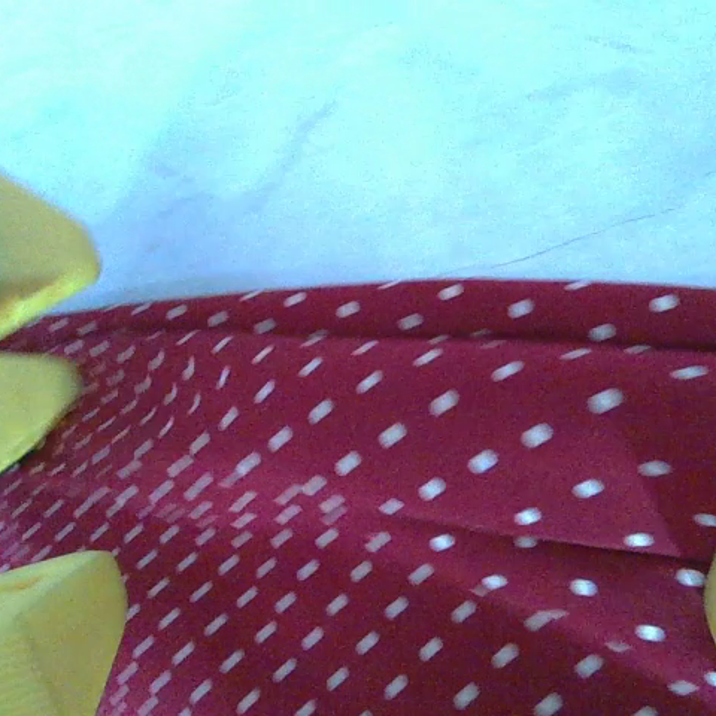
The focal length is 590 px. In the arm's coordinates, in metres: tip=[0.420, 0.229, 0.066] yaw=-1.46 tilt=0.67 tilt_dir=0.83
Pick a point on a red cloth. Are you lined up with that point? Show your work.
Red cloth: pixel (402, 498)
Spot straight below the gripper: (480, 535)
Gap right in the image ≈ -0.018 m
Gap up in the image ≈ 0.006 m
Image right, in the arm's axes = (cos(yaw), sin(yaw)) = (cos(-1.46), sin(-1.46)) = (0.111, -0.994)
Image up, in the arm's axes = (-sin(yaw), cos(yaw)) = (0.994, 0.111)
Move = gap right × image right + gap up × image up = -0.018 × (0.111, -0.994) + 0.006 × (0.994, 0.111) = (0.004, 0.019) m
Goal = tip + move = (0.420, 0.229) + (0.004, 0.019) = (0.424, 0.248) m
Distance to move = √(0.004² + 0.019²) = 0.019 m
Lined up (within 0.02 m)? 0.019 < 0.02, so yes
